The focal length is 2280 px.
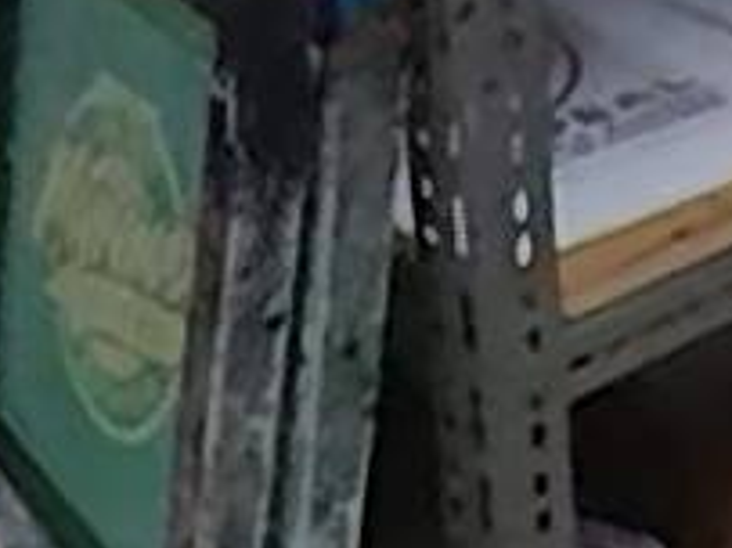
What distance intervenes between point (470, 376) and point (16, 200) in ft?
1.119

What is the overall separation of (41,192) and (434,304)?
0.980ft

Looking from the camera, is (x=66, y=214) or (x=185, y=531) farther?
(x=66, y=214)

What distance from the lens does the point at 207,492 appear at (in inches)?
40.59

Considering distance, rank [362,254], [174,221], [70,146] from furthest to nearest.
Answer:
[70,146]
[174,221]
[362,254]

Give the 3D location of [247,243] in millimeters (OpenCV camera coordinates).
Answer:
(-50, -13, 983)

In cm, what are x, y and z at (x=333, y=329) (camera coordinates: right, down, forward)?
(-1.4, 2.4, 100.6)

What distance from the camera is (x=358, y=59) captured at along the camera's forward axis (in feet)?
3.141

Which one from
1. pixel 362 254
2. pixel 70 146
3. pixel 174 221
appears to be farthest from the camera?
pixel 70 146

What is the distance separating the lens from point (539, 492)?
1069 millimetres

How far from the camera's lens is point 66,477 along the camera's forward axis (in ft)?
4.098

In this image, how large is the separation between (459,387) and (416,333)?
1.25 inches

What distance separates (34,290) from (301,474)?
0.977 feet

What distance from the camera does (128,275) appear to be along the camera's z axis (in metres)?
1.144

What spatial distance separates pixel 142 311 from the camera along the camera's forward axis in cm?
113.0

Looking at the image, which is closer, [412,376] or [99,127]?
[412,376]

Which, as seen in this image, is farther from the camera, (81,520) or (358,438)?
(81,520)

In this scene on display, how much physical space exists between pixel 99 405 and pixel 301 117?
11.59 inches

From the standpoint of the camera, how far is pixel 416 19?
0.979 m

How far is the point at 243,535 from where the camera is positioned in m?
1.038

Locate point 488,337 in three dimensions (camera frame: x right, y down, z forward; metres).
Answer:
(0.055, 0.029, 1.034)

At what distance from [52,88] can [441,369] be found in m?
0.301

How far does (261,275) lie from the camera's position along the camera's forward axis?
39.11 inches
